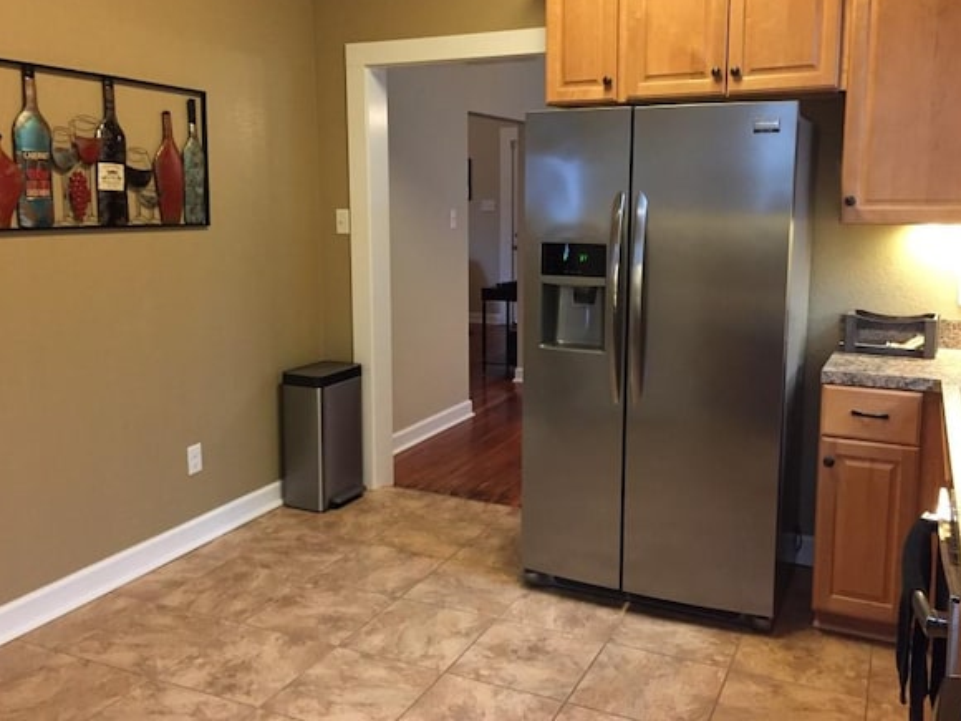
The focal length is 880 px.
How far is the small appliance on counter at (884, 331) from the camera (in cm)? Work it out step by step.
Opposite edges: (842, 331), (938, 336)
True span ≈ 33.2 cm
Span in the image = √((938 − 842)² + (336 − 331)²) = 96 px
Distance = focal length × true span ÷ span in the image = 880 × 33.2 ÷ 96 = 304.3 cm
